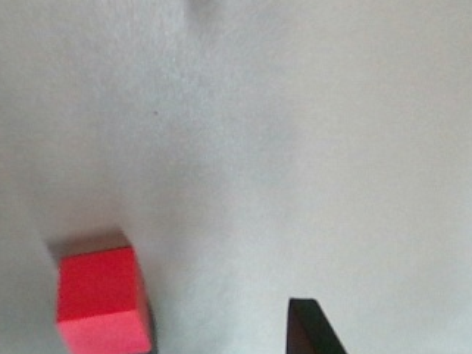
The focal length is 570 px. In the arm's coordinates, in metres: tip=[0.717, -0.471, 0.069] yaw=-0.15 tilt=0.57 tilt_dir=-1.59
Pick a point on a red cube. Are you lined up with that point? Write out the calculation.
Red cube: at (103, 325)
Going straight down, the gripper lands at: (111, 157)
Error right in the image ~ -0.008 m
Error up in the image ~ -0.065 m
Image right, in the arm's axes = (cos(yaw), sin(yaw)) = (cos(-0.15), sin(-0.15)) = (0.989, -0.149)
Image up, in the arm's axes = (-sin(yaw), cos(yaw)) = (0.149, 0.989)
Move = error right * image right + error up * image up = -0.008 * (0.989, -0.149) + (-0.065) * (0.149, 0.989) = (-0.018, -0.063) m
Target = tip + move = (0.717, -0.471) + (-0.018, -0.063) = (0.699, -0.534) m
Distance to move = sqrt((-0.018)**2 + (-0.063)**2) = 0.066 m
Lined up (within 0.02 m)? 0.066 >= 0.02, so no
